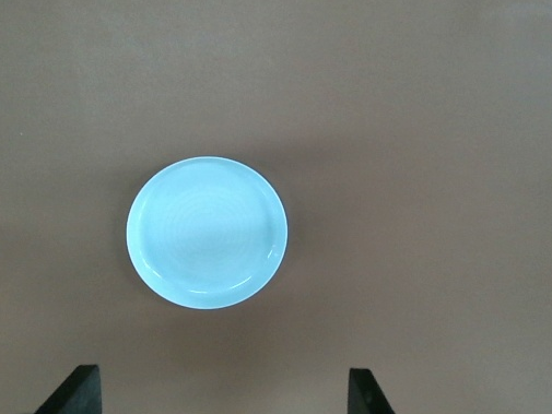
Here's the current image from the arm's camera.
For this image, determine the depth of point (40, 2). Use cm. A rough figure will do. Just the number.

41

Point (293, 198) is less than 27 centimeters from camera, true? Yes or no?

no

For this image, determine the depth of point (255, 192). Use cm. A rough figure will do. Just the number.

50

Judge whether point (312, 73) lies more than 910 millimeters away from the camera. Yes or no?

no

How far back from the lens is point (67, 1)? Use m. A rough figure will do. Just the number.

0.42

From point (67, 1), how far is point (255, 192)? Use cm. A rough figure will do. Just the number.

27

